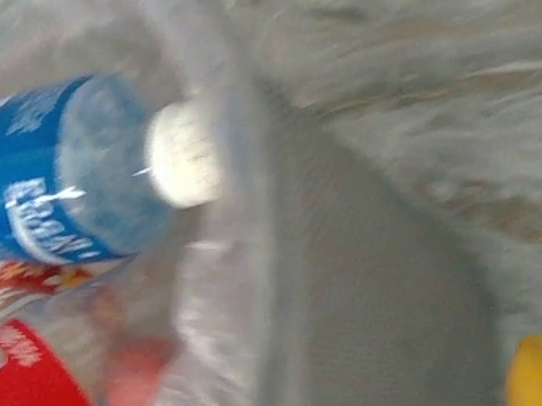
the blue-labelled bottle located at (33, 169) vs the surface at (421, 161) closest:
the blue-labelled bottle located at (33, 169)
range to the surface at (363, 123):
46.3 centimeters
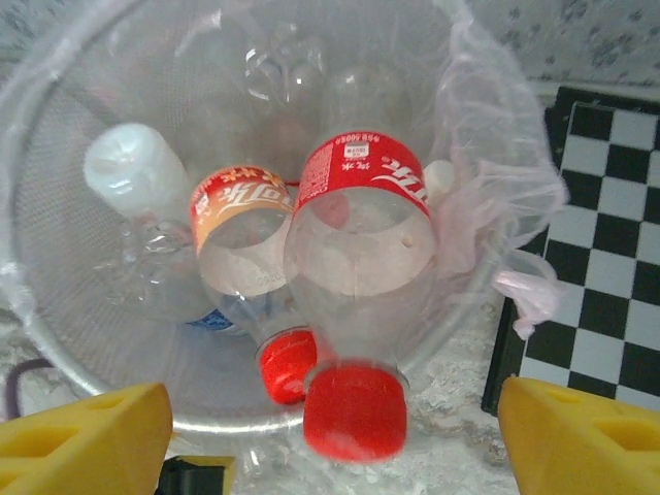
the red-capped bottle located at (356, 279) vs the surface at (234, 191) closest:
the red-capped bottle located at (356, 279)
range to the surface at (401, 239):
15.5 centimeters
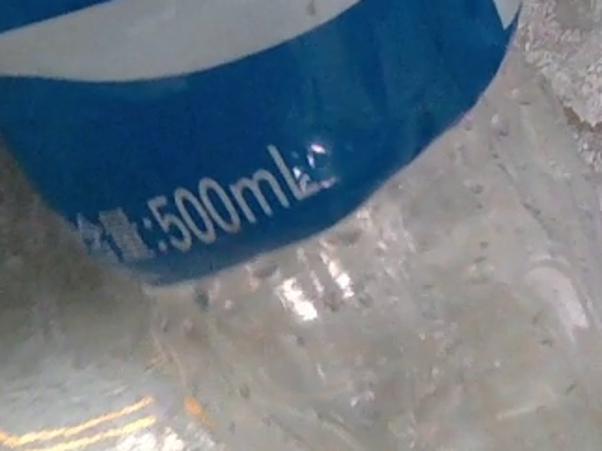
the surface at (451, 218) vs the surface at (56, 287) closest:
the surface at (56, 287)
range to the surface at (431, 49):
6.8 centimeters
